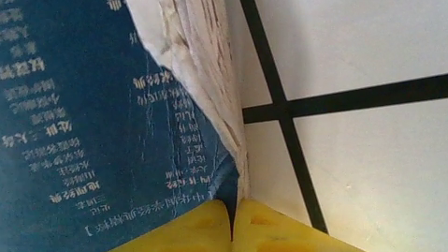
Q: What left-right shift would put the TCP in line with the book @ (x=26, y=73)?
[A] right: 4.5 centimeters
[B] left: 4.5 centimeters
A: B
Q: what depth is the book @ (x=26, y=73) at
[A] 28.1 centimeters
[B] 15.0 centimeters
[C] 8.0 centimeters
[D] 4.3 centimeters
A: C
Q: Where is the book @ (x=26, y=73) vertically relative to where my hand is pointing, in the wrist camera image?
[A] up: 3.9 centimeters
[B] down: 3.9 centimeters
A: A
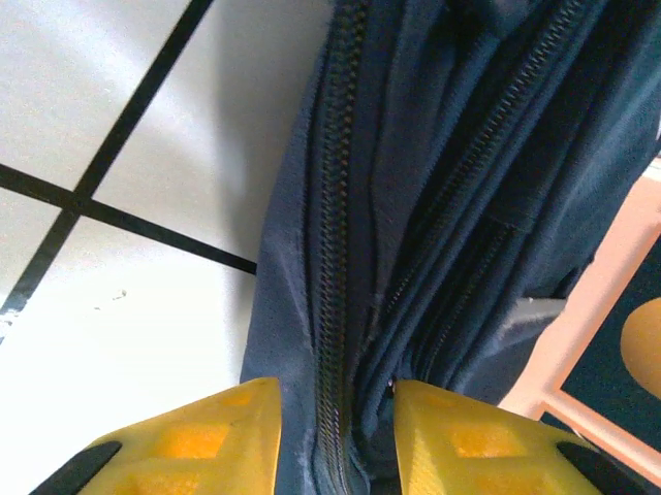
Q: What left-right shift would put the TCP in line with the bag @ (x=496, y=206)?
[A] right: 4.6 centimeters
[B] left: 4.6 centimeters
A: A
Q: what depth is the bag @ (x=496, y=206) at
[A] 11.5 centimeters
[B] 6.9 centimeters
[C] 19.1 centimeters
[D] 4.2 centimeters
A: A
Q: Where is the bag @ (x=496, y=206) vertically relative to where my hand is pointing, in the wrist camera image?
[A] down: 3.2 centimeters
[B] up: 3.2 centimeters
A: B
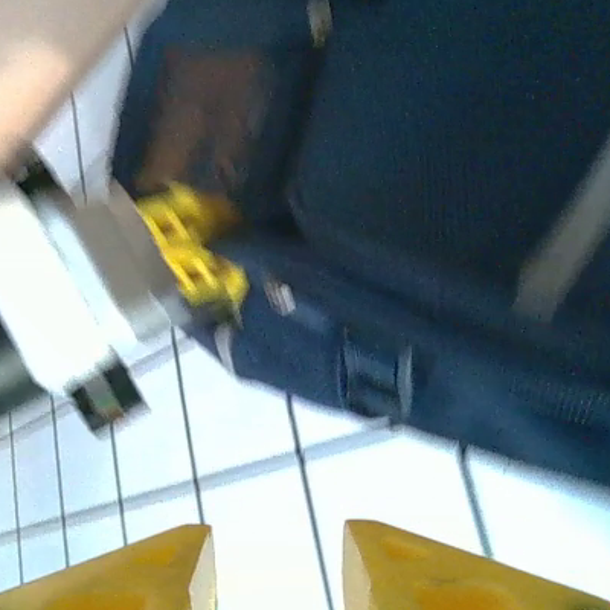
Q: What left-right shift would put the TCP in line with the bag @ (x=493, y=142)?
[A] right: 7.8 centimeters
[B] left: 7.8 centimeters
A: A
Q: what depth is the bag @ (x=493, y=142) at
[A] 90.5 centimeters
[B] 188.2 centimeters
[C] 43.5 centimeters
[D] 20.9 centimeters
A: D
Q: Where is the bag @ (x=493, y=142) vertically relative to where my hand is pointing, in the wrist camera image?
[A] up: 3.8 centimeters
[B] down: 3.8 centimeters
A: A
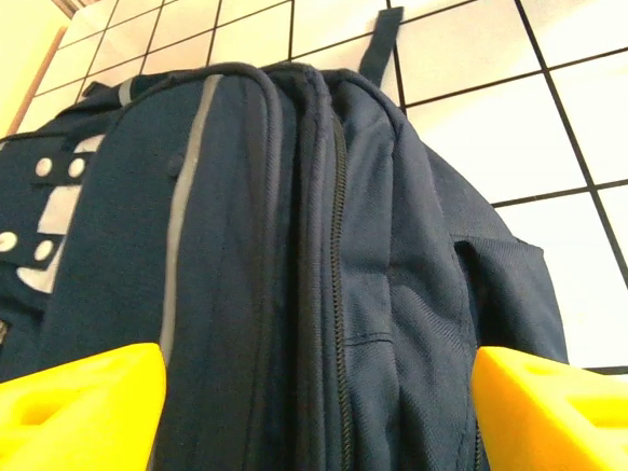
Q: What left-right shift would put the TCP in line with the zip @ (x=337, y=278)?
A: Right: 0.7 centimeters
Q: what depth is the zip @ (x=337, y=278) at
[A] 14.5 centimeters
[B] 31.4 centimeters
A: A
